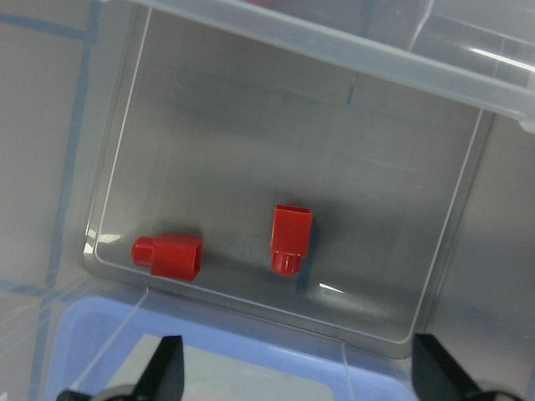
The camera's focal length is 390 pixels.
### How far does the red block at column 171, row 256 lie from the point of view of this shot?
Roughly 33 cm.

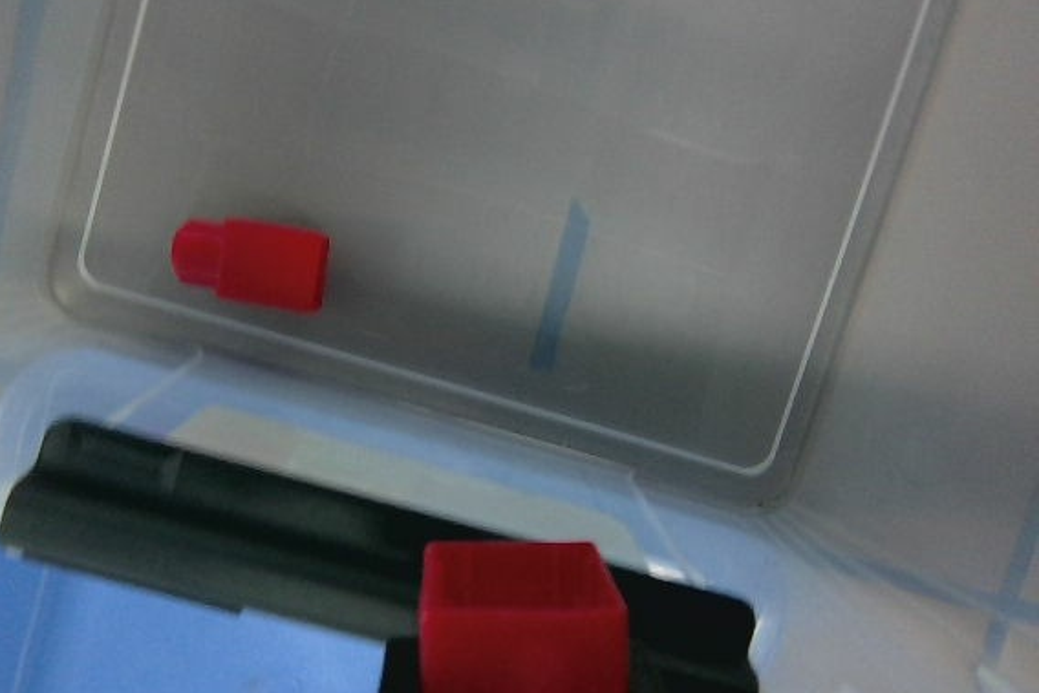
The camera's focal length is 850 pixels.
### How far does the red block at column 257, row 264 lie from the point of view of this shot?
Roughly 32 cm.

